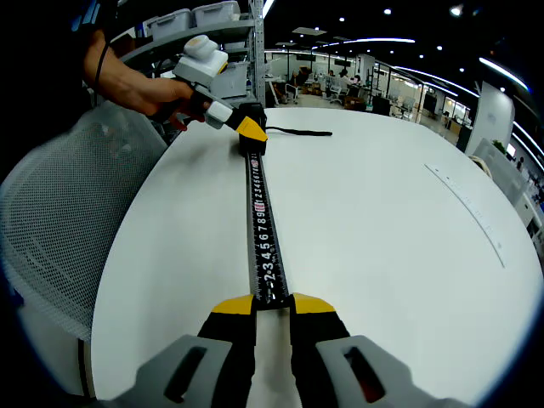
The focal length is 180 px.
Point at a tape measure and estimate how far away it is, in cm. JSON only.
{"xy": [269, 284], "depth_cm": 12.1}
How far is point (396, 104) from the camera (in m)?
3.857
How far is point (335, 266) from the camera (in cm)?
14.2
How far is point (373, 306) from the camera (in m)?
0.112
